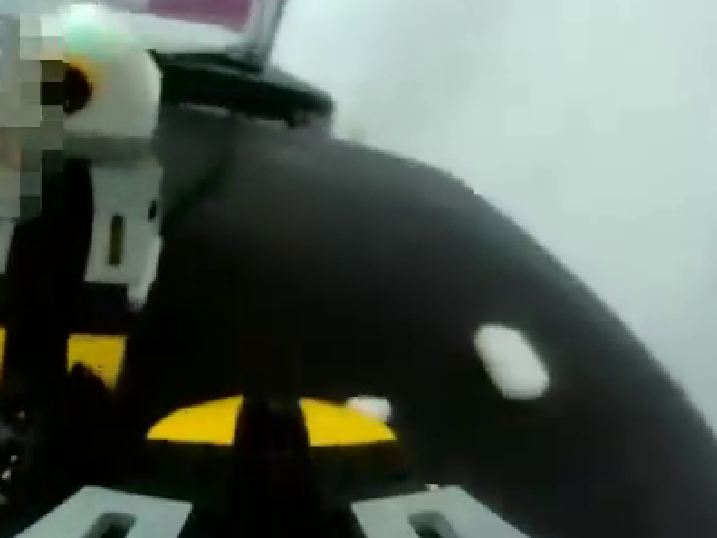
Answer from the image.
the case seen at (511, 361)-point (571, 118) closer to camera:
The case seen at (511, 361)
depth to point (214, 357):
168 millimeters
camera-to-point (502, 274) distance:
400 millimeters
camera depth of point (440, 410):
196 millimeters
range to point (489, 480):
163 millimeters
